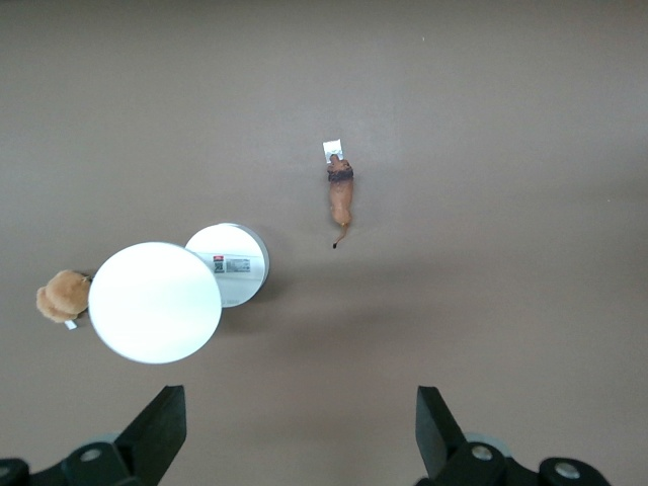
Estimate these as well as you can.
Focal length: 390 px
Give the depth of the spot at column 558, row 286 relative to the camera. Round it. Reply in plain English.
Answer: I'd say 57 cm.
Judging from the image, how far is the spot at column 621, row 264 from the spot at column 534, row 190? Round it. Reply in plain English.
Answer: About 17 cm.
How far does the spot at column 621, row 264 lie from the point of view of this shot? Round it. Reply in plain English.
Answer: Its depth is about 57 cm.
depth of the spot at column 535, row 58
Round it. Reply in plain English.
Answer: Its depth is about 53 cm.
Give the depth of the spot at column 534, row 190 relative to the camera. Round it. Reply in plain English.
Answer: 56 cm, roughly.
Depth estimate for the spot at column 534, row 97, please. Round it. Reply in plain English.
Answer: It's 54 cm away.
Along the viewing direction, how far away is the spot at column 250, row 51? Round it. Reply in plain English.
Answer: 54 cm from the camera.
